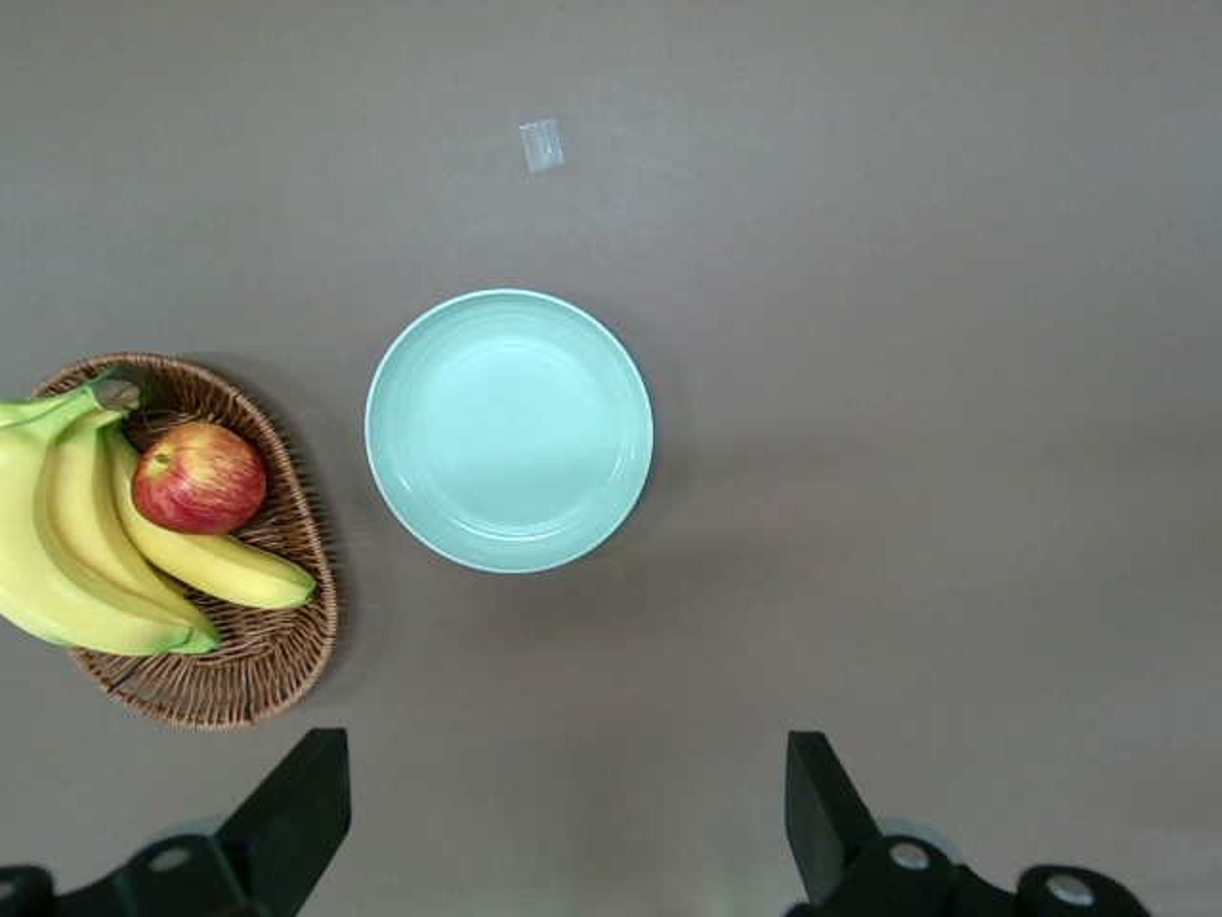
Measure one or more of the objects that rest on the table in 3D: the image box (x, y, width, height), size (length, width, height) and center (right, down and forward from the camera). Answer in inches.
1. turquoise plate: [365, 288, 288, 285]; [7.6, 7.6, 0.8]; [-2.8, -0.7, 20.6] in

